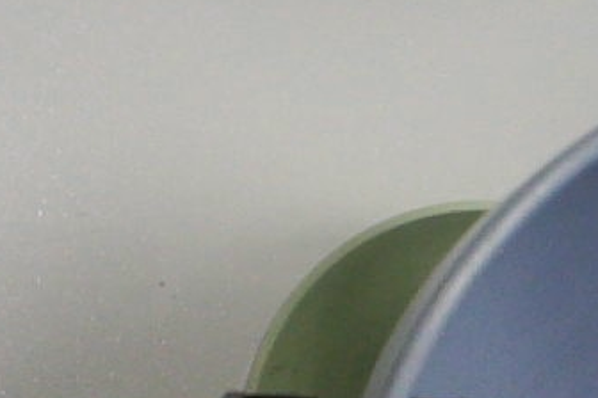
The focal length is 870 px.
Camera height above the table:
27 centimetres
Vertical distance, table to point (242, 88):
0 centimetres
